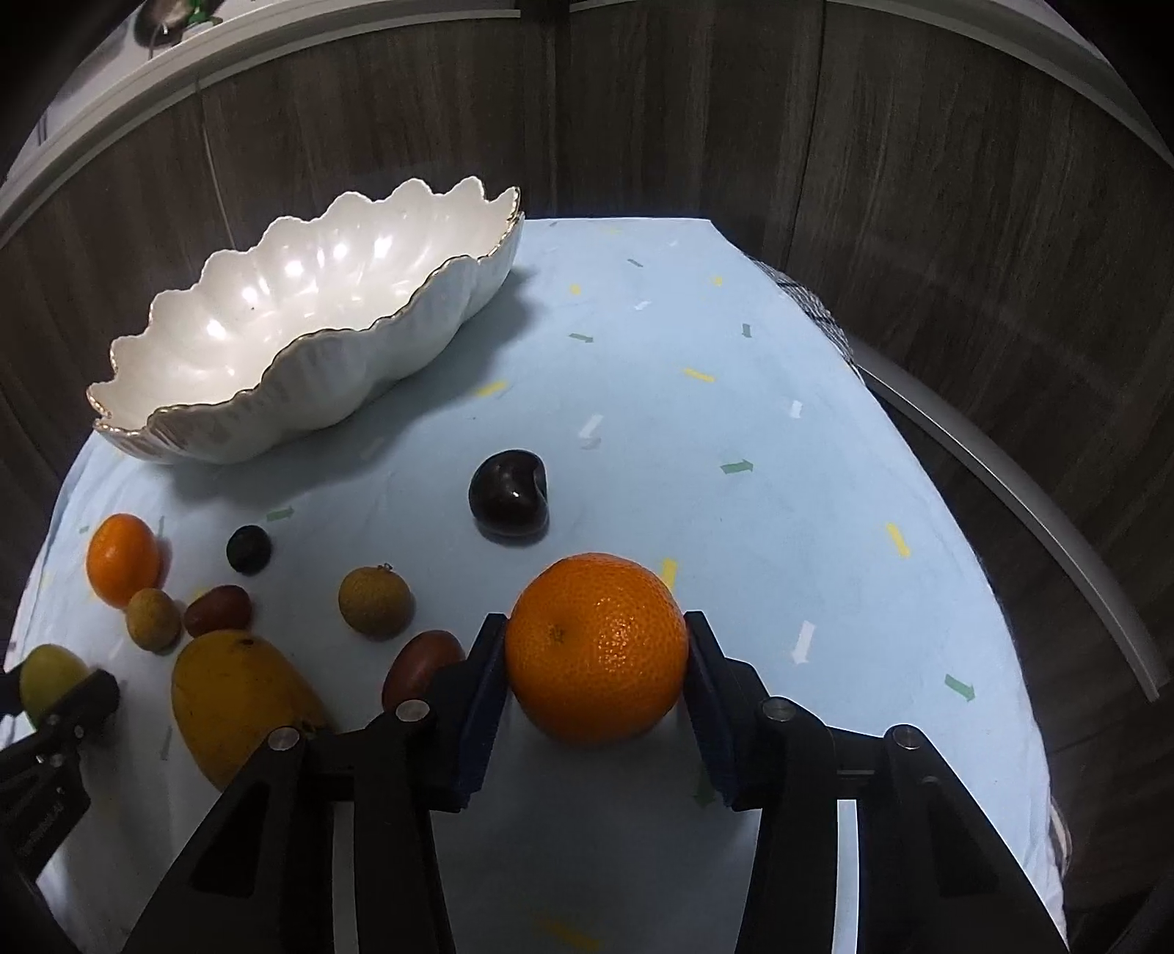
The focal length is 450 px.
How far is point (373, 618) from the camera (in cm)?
12.2
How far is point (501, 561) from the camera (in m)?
0.15
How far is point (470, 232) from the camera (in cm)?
24.8
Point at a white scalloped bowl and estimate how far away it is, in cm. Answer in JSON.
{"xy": [331, 382], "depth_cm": 14.0}
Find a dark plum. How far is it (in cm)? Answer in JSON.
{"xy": [508, 496], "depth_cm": 14.2}
